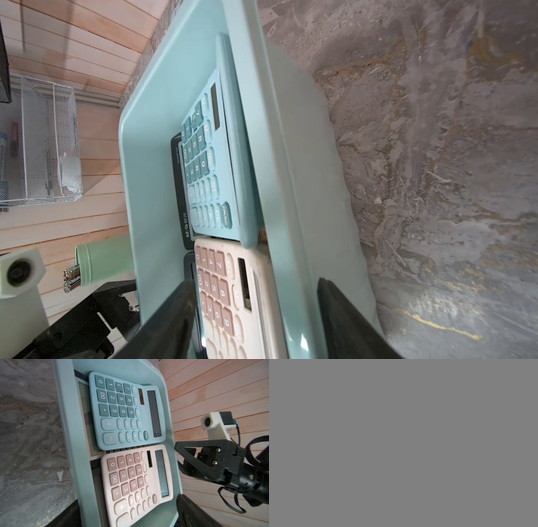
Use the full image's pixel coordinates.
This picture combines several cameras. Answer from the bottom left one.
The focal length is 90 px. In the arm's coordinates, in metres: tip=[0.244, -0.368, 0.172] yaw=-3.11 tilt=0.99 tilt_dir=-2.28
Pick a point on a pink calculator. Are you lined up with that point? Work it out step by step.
Pink calculator: pixel (135, 482)
Going straight down, the gripper lands at: (110, 491)
Offset right in the image ~ 0.040 m
Offset up in the image ~ 0.006 m
Image right, in the arm's axes = (cos(yaw), sin(yaw)) = (cos(-3.11), sin(-3.11)) = (-1.000, -0.032)
Image up, in the arm's axes = (-sin(yaw), cos(yaw)) = (0.032, -1.000)
Move = offset right * image right + offset up * image up = 0.040 * (-1.000, -0.032) + 0.006 * (0.032, -1.000) = (-0.040, -0.007) m
Target = tip + move = (0.244, -0.368) + (-0.040, -0.007) = (0.204, -0.375) m
Length of the move = sqrt((-0.040)**2 + (-0.007)**2) = 0.041 m
Lined up (within 0.02 m)? 0.041 >= 0.02, so no
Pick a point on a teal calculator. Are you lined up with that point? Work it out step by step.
Teal calculator: pixel (123, 410)
Going straight down, the gripper lands at: (110, 491)
Offset right in the image ~ 0.016 m
Offset up in the image ~ 0.112 m
Image right, in the arm's axes = (cos(yaw), sin(yaw)) = (cos(-3.11), sin(-3.11)) = (-1.000, -0.032)
Image up, in the arm's axes = (-sin(yaw), cos(yaw)) = (0.032, -1.000)
Move = offset right * image right + offset up * image up = 0.016 * (-1.000, -0.032) + 0.112 * (0.032, -1.000) = (-0.012, -0.113) m
Target = tip + move = (0.244, -0.368) + (-0.012, -0.113) = (0.232, -0.481) m
Length of the move = sqrt((-0.012)**2 + (-0.113)**2) = 0.114 m
Lined up (within 0.02 m)? 0.114 >= 0.02, so no
